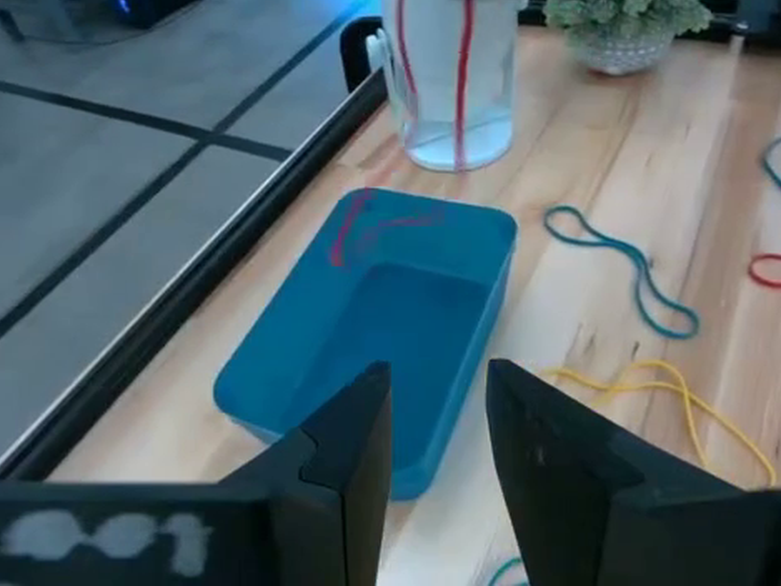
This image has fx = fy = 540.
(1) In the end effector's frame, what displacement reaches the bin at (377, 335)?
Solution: 24 mm left, 104 mm down and 251 mm forward
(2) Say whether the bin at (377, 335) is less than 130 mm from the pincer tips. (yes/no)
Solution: no
